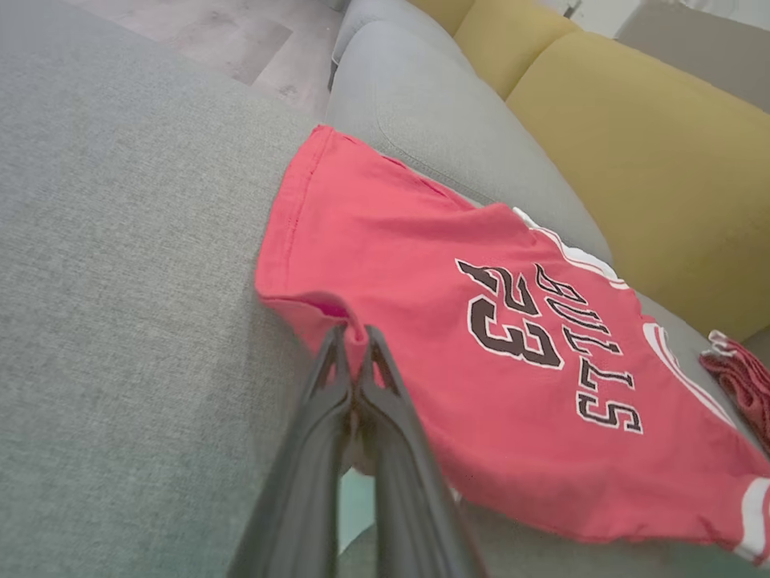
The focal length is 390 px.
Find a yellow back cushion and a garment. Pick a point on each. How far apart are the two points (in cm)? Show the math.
Yellow back cushion: at (724, 199), depth ≈ 65.2 cm
Garment: at (585, 442), depth ≈ 23.3 cm
Offset across the image ≈ 57.0 cm
Depth offset = 65.2 - 23.3 = 41.9 cm
Total distance = √(offset across the image² + depth offset²) = √(57.0² + 41.9²) = 70.7 cm
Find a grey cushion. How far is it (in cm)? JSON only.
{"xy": [414, 105], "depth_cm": 69.4}
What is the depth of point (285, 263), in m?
0.209
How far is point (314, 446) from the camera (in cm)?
6.7
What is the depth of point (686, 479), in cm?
24.3
